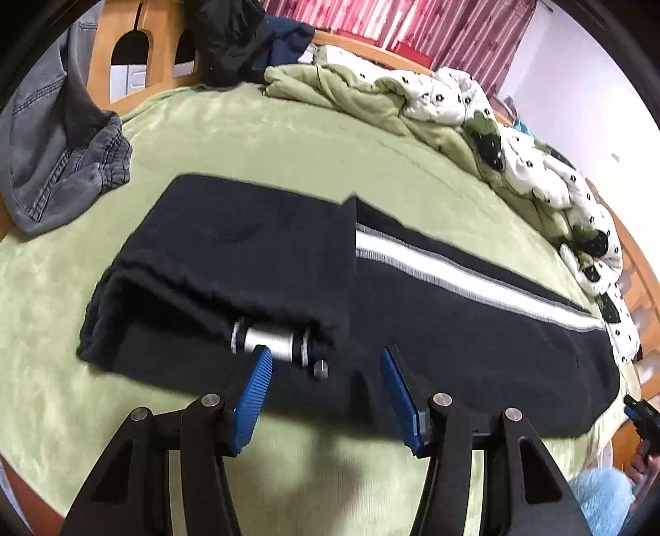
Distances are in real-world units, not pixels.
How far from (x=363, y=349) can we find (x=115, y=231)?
25.8 cm

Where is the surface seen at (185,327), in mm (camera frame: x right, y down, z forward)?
(-92, 26, 147)

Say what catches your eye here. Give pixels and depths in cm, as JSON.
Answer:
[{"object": "green bed", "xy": [268, 140], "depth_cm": 37.3}]

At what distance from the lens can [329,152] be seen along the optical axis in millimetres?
401

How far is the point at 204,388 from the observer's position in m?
0.133

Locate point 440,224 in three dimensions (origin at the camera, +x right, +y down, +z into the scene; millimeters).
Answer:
(180, -98, 363)

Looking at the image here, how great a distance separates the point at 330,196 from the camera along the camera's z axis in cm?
31.1

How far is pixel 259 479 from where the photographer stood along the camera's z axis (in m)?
0.115

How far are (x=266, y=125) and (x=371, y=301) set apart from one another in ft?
1.385

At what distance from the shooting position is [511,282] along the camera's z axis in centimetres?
31.8

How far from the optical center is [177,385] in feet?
0.427

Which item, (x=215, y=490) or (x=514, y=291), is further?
(x=514, y=291)

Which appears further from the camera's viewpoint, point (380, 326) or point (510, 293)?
point (510, 293)

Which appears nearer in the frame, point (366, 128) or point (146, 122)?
point (146, 122)

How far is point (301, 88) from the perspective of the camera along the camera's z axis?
1.814 feet

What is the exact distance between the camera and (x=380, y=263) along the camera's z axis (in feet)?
0.801

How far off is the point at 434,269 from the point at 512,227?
456 millimetres

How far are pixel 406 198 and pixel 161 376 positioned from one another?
1.295 feet
